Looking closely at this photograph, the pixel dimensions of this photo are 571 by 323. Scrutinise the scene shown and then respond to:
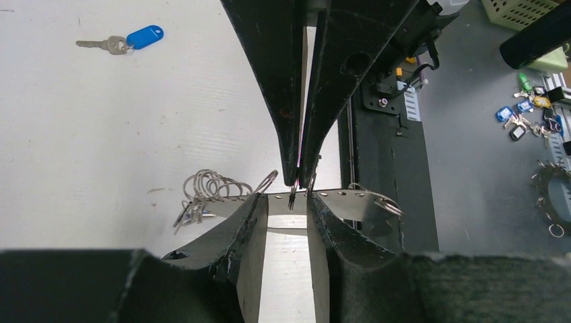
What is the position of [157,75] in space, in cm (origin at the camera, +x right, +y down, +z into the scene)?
(-16.5, -11.0, 36.3)

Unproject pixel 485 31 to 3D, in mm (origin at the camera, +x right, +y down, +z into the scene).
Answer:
(435, -294, 641)

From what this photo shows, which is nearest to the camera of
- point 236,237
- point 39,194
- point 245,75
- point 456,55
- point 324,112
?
point 236,237

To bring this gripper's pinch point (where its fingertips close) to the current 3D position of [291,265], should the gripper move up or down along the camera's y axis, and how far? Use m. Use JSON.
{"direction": "down", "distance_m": 0.102}

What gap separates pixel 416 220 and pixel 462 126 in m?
0.221

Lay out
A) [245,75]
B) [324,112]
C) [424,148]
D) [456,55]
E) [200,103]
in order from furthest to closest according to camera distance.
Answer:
[456,55], [424,148], [245,75], [200,103], [324,112]

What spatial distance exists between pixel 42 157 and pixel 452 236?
53.4cm

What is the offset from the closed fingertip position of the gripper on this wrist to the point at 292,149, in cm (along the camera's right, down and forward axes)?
(0.3, -2.5, -2.0)

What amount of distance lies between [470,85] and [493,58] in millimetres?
126

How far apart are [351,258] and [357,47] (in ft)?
0.197

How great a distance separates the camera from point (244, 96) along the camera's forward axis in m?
0.394

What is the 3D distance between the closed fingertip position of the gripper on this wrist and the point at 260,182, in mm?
218

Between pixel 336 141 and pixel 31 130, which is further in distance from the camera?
pixel 336 141

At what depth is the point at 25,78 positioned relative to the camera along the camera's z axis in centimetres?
31.4

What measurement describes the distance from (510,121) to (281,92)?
0.645m

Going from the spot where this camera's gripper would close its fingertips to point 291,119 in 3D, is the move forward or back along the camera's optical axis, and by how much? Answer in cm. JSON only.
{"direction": "back", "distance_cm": 3.4}

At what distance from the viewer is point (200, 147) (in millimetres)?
354

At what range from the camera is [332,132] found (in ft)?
1.391

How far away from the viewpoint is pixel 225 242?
0.083m

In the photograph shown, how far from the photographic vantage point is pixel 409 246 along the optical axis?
16.09 inches

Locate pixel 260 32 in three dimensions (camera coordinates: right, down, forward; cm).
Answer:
(-0.8, -3.9, 8.7)

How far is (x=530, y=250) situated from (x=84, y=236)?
0.645m

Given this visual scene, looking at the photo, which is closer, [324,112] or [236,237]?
[236,237]

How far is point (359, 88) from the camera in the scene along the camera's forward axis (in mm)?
467

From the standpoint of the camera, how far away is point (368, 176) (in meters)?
0.423

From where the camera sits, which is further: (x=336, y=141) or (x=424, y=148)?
(x=424, y=148)

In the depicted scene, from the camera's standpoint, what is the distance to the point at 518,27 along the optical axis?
0.665 metres
